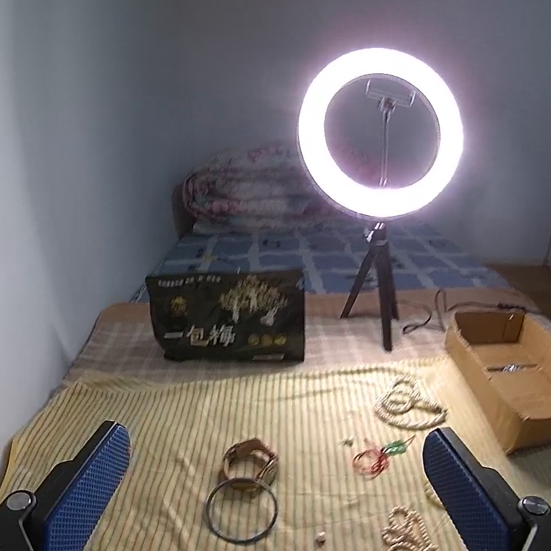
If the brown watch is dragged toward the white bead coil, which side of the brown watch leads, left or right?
Right
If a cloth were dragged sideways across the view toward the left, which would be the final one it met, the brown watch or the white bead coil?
The brown watch
